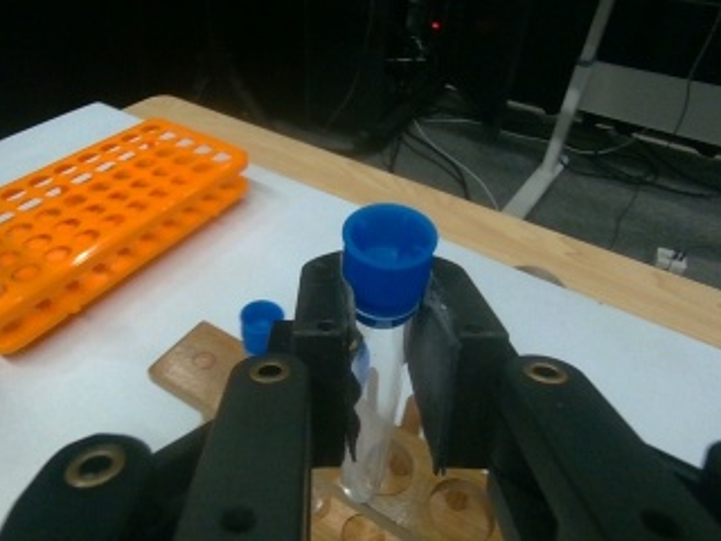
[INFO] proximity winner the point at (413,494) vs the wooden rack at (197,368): the point at (413,494)
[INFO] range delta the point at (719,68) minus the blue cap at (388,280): 1.472m
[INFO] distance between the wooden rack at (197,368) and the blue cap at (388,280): 0.151m
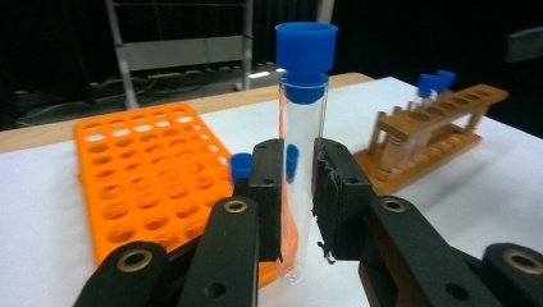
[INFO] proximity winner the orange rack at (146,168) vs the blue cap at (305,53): the blue cap
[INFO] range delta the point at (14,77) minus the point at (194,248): 1.485m
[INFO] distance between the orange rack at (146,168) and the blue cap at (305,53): 0.219m
